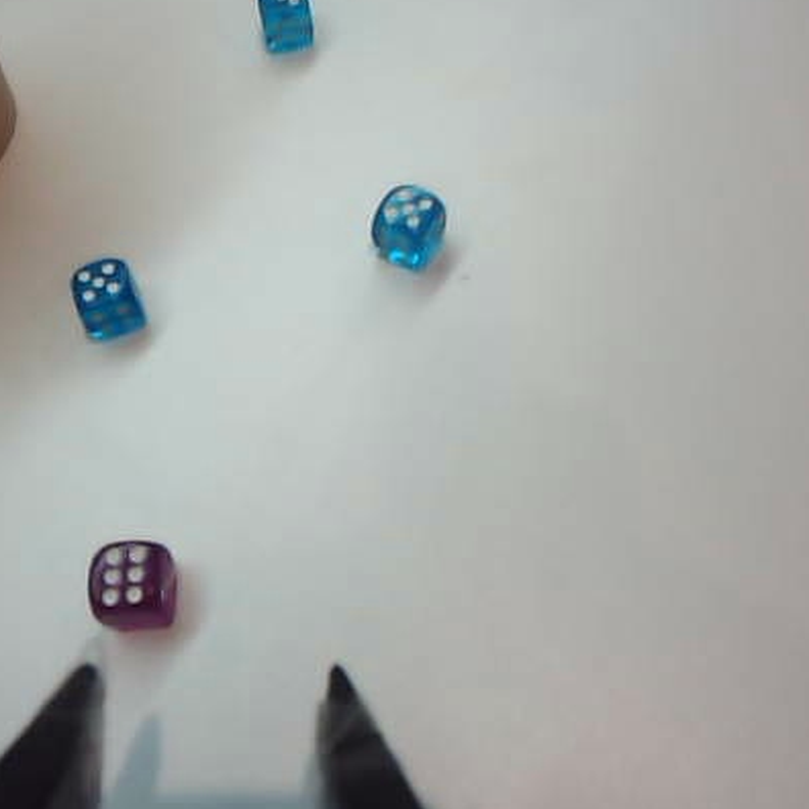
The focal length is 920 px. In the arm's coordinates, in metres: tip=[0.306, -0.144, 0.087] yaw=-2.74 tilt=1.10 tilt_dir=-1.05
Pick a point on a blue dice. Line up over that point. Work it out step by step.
Blue dice: at (411, 215)
Spot straight below the gripper: (323, 784)
Offset right in the picture: about 0.021 m
Offset up in the picture: about 0.098 m
Picture right, in the arm's axes = (cos(yaw), sin(yaw)) = (cos(-2.74), sin(-2.74)) = (-0.920, -0.391)
Picture up, in the arm's axes = (-sin(yaw), cos(yaw)) = (0.391, -0.920)
Move = offset right * picture right + offset up * picture up = 0.021 * (-0.920, -0.391) + 0.098 * (0.391, -0.920) = (0.019, -0.098) m
Goal = tip + move = (0.306, -0.144) + (0.019, -0.098) = (0.325, -0.242) m
Length of the move = sqrt(0.019^2 + (-0.098)^2) = 0.100 m
Lined up before the move (within 0.02 m)? 0.100 >= 0.02, so no
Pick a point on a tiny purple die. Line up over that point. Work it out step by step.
Tiny purple die: at (133, 575)
Spot straight below the gripper: (323, 784)
Offset right in the picture: about -0.028 m
Offset up in the picture: about 0.029 m
Picture right, in the arm's axes = (cos(yaw), sin(yaw)) = (cos(-2.74), sin(-2.74)) = (-0.920, -0.391)
Picture up, in the arm's axes = (-sin(yaw), cos(yaw)) = (0.391, -0.920)
Move = offset right * picture right + offset up * picture up = -0.028 * (-0.920, -0.391) + 0.029 * (0.391, -0.920) = (0.037, -0.016) m
Goal = tip + move = (0.306, -0.144) + (0.037, -0.016) = (0.343, -0.160) m
Length of the move = sqrt(0.037^2 + (-0.016)^2) = 0.040 m
Lined up before the move (within 0.02 m)? 0.040 >= 0.02, so no
